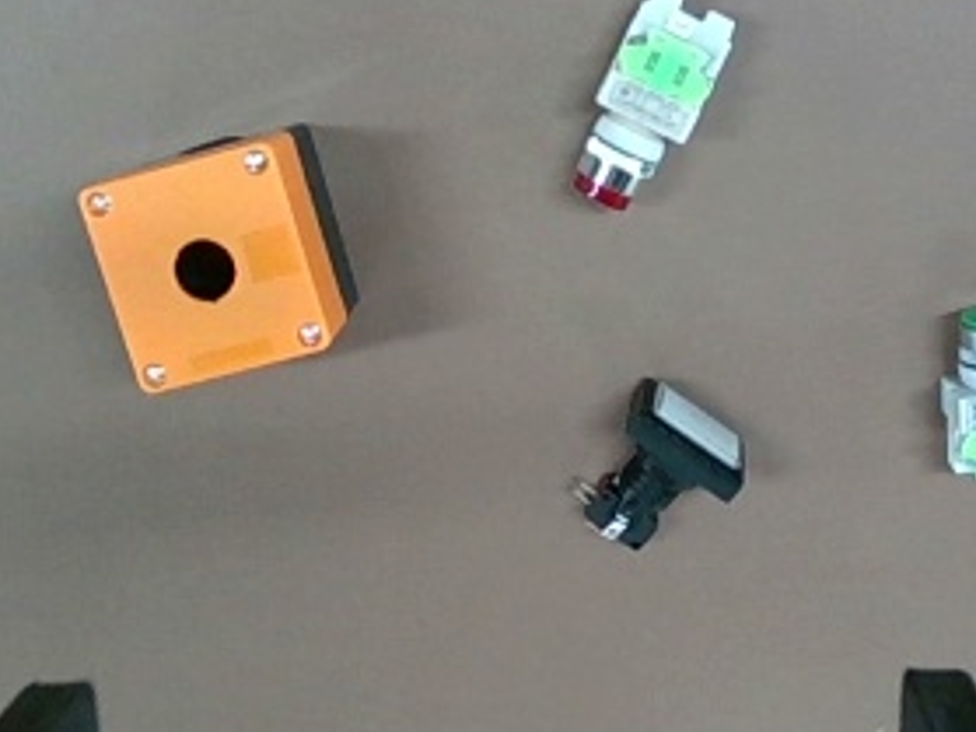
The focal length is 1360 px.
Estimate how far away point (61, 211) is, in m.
0.535
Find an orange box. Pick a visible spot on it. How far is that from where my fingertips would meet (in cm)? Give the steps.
Where the fingertips would meet: pixel (510, 707), depth ≈ 16.4 cm
Orange box: pixel (222, 257), depth ≈ 48.5 cm
Forward = object depth - fingertip depth = 48.5 - 16.4 = 32.1 cm
Right of the fingertips ≈ -12.3 cm
Down from the fingertips ≈ -4.0 cm
Total distance = sqrt(forward^2 + right^2 + down^2) = sqrt(32.1^2 + (-12.3)^2 + (-4.0)^2) = 34.6 cm
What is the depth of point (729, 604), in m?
0.567
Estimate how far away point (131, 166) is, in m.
0.532
